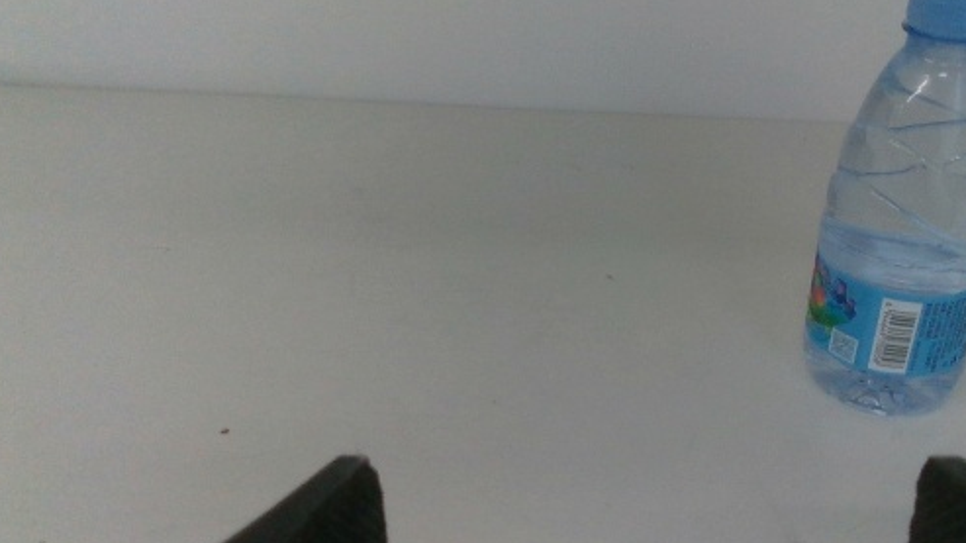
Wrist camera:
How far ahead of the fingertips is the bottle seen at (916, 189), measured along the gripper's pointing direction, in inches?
About 8.1 in.
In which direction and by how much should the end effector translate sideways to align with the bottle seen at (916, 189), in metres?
Approximately 0.102 m to the right.
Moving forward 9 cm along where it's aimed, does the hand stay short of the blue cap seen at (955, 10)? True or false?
True.
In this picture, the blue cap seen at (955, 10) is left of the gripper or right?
Right!
